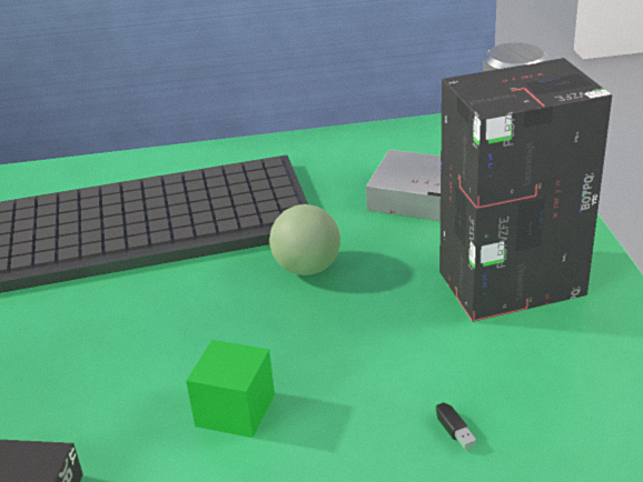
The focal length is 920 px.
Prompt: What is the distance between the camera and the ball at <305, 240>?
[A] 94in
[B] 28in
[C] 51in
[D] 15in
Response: [B] 28in

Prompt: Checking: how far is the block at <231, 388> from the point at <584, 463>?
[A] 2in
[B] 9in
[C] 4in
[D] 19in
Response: [B] 9in

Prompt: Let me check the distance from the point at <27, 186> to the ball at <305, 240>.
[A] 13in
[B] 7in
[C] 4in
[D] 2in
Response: [A] 13in

